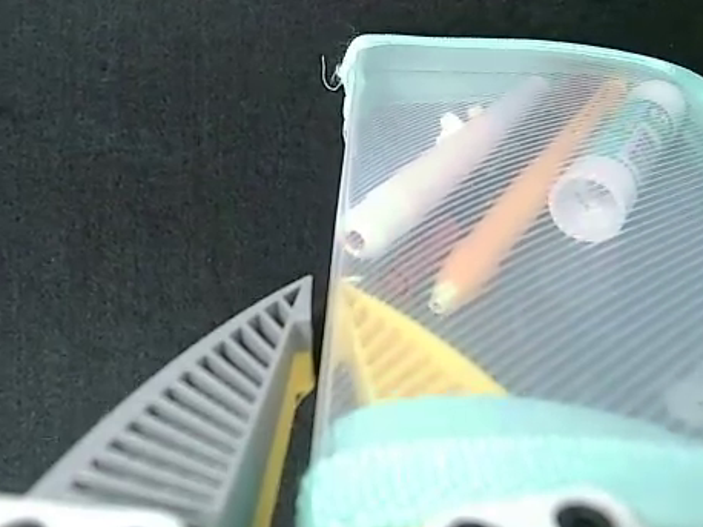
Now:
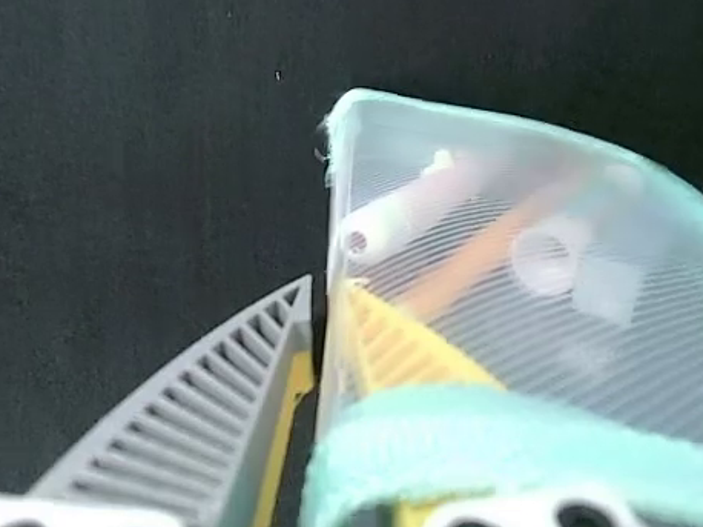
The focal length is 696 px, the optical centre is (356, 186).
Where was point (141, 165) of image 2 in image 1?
[138, 79]
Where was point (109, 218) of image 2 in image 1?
[106, 134]
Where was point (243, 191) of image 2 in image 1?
[243, 107]
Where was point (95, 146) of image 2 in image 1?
[89, 59]
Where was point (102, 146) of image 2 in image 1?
[96, 59]
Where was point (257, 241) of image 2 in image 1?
[257, 159]
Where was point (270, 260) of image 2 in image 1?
[272, 178]
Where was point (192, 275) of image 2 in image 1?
[192, 193]
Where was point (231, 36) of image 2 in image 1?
out of view
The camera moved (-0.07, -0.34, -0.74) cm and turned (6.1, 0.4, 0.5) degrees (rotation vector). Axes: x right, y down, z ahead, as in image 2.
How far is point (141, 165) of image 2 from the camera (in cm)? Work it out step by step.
Match in image 1: (138, 79)
Lens distortion: small
Without the rotation = (138, 79) rotated by (-6.1, -0.4, -0.5) degrees = (134, 156)
Shift in y = 156 - 165 = -9 px, too small to triangulate
Depth by eye ~ 28.4 cm
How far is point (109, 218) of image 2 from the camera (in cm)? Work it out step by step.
Match in image 1: (106, 134)
Lens distortion: small
Without the rotation = (106, 134) rotated by (-6.1, -0.4, -0.5) degrees = (101, 210)
Shift in x = 101 - 109 = -8 px, too small to triangulate
Depth by eye ~ 28.2 cm
